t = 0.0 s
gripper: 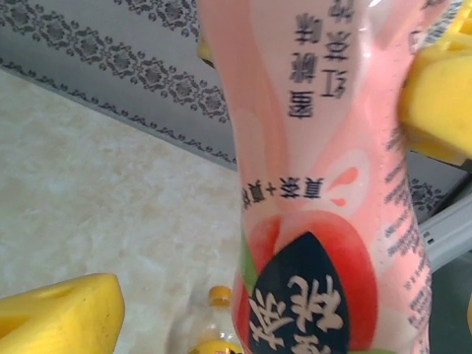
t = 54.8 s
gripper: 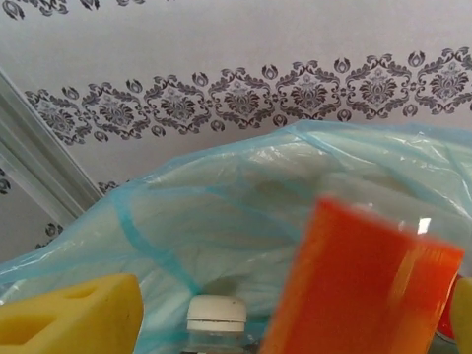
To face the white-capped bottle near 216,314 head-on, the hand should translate 4 cm to the left and 9 cm down.
